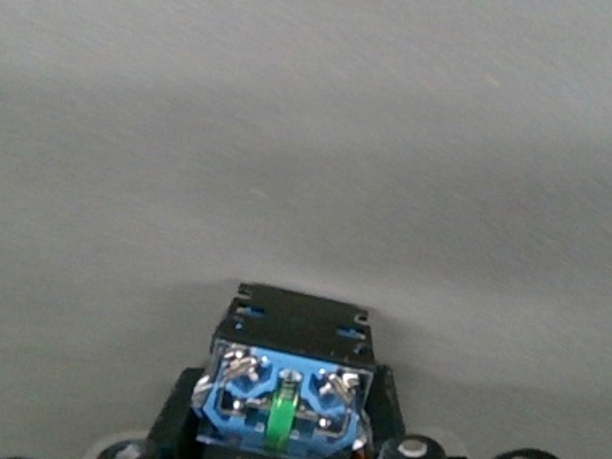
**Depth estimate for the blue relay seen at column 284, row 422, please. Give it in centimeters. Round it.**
13cm

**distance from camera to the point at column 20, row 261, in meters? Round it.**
0.16m

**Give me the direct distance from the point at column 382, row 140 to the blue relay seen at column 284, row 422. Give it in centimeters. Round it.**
7cm

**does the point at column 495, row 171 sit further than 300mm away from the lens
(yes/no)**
no

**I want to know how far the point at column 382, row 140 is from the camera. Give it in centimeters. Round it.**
15cm

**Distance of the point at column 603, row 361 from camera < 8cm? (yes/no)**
no

